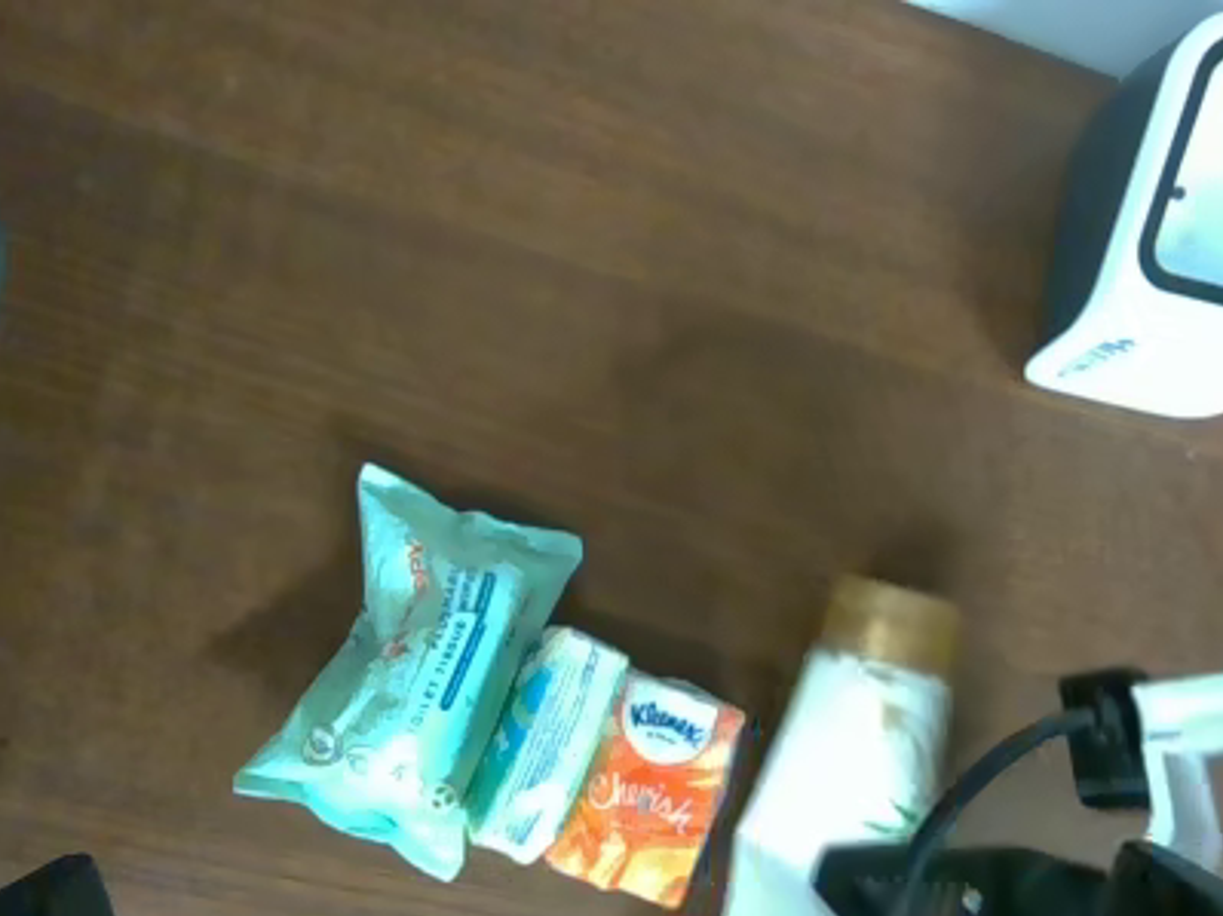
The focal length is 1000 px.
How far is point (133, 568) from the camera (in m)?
0.356
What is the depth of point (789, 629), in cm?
38.8
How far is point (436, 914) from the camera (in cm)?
36.3
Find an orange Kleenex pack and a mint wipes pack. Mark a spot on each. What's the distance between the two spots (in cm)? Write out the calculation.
Orange Kleenex pack: pixel (629, 844), depth ~ 34.6 cm
Mint wipes pack: pixel (372, 755), depth ~ 32.0 cm
Difference across the image ~ 9.1 cm
Depth difference = 34.6 - 32.0 = 2.6 cm
Distance = sqrt(difference across the image**2 + depth difference**2) = sqrt(9.1**2 + 2.6**2) = 9.5 cm
